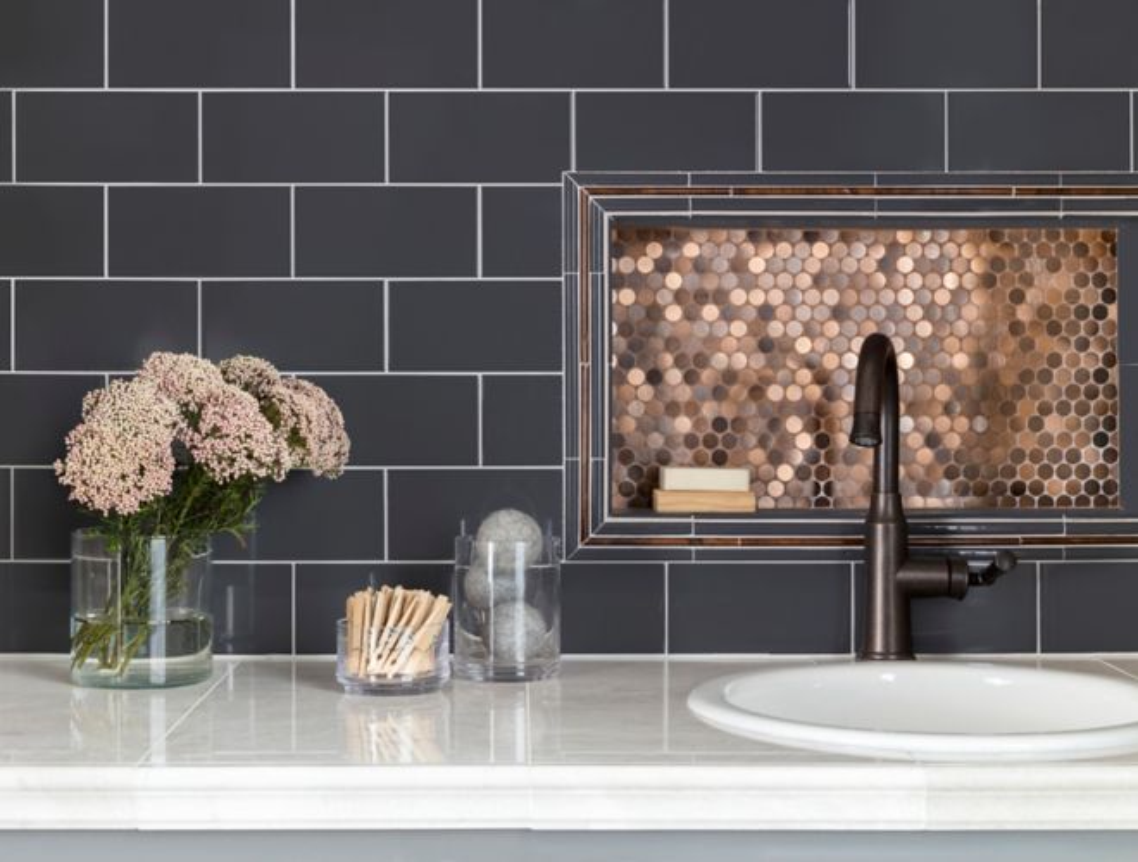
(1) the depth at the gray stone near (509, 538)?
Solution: The camera is 1.72 m from the gray stone near (509, 538).
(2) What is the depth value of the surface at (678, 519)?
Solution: It's about 1.84 m away.
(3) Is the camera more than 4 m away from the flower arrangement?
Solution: Nope
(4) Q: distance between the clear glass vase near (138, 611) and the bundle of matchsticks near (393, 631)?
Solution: About 0.21 m.
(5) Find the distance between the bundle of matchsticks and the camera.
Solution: About 1.66 m.
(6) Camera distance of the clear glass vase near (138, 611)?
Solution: I'd say 1.69 m.
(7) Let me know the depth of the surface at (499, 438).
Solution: It's roughly 1.85 m from the lens.
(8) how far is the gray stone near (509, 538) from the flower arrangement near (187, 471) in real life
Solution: About 0.28 m.
